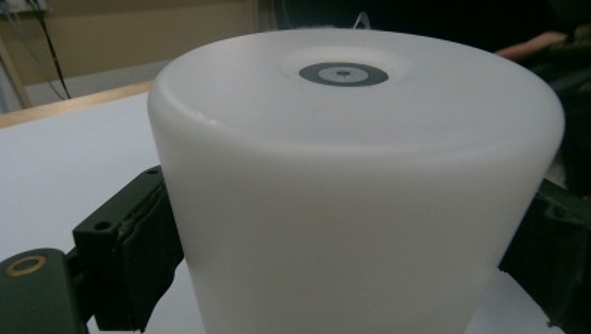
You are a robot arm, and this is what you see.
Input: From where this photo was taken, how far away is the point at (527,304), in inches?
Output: 7.2 inches.
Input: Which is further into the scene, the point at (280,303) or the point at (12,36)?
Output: The point at (12,36).
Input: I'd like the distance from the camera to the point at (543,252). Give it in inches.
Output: 2.8 inches.
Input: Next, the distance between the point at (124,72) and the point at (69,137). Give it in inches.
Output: 53.6 inches.
